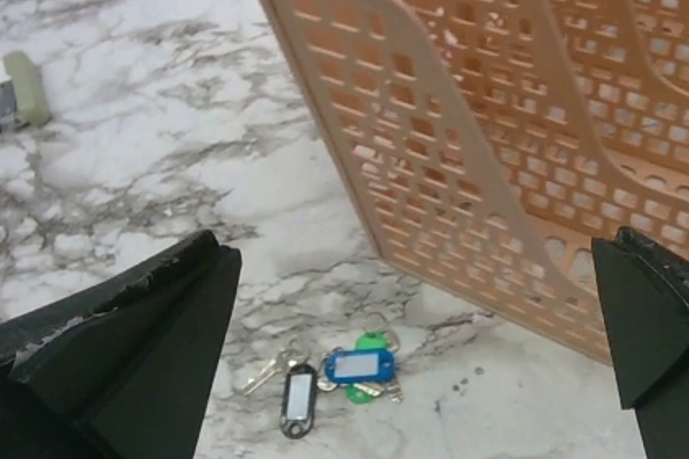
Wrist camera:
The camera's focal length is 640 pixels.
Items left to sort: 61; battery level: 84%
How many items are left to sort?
There are 61 items left to sort.
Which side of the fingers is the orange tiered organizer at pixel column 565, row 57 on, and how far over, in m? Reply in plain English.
For the orange tiered organizer at pixel column 565, row 57: 0.073 metres to the right.
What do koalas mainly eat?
Eucalyptus leaves
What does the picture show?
Two dark gripper fingers are over a marble-patterned surface with tagged keys and an orange-brown perforated plastic organizer.
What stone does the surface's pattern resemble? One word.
Marble
